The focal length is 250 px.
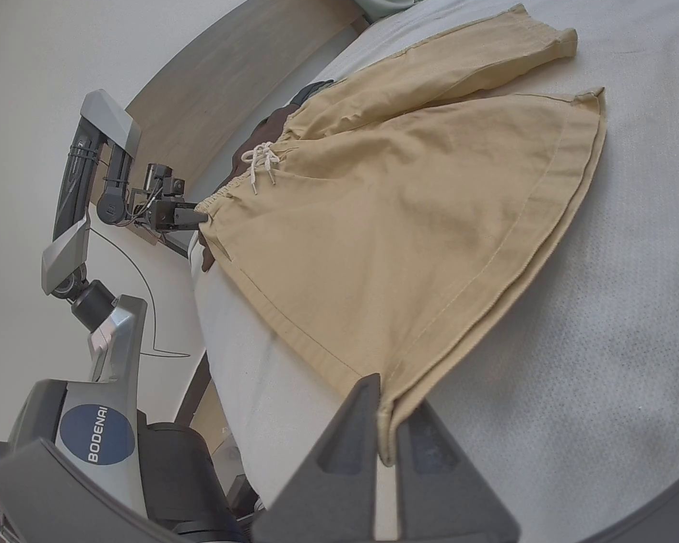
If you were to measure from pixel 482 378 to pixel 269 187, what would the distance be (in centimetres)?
33.2

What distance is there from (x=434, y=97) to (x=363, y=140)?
0.080 meters

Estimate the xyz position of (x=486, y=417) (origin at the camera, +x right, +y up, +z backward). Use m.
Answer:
(0.060, -0.065, -0.087)

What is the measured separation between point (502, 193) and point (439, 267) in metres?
0.057

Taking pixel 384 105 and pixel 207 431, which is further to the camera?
pixel 207 431

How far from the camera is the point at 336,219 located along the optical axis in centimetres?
21.4

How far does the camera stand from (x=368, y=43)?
635mm

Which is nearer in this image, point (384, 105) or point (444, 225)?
point (444, 225)

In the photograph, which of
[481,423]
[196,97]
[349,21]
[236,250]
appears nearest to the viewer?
[481,423]

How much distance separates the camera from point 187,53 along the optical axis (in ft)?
2.249

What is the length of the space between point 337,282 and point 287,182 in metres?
0.187

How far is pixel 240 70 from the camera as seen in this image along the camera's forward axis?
2.626ft

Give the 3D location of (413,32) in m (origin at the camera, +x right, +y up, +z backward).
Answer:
(0.156, 0.573, -0.419)

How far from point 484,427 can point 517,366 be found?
0.098ft

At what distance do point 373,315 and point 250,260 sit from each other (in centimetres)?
16.8

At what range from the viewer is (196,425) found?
3.874 ft

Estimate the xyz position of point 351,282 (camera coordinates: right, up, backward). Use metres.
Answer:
(0.008, -0.008, -0.173)

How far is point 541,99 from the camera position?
0.117 meters

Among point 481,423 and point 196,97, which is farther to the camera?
point 196,97

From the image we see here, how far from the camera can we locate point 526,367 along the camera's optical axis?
8.4 centimetres

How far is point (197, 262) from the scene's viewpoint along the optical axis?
63.1 cm

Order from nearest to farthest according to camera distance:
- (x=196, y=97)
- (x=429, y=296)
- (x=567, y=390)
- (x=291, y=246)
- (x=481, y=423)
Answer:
(x=567, y=390)
(x=481, y=423)
(x=429, y=296)
(x=291, y=246)
(x=196, y=97)

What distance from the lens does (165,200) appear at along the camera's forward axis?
0.392 meters
